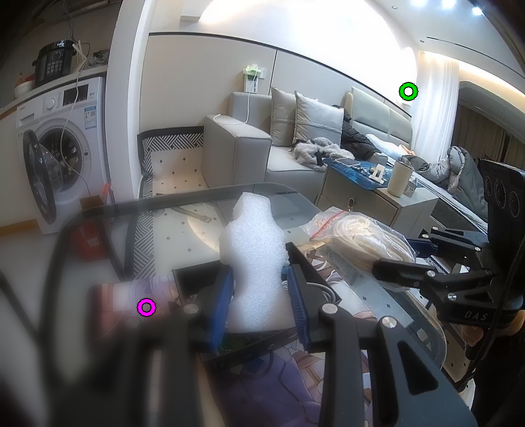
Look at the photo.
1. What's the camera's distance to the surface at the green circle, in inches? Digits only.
84.3
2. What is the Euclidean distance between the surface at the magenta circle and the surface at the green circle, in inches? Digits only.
154.4
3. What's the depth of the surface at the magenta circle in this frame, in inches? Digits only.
9.4
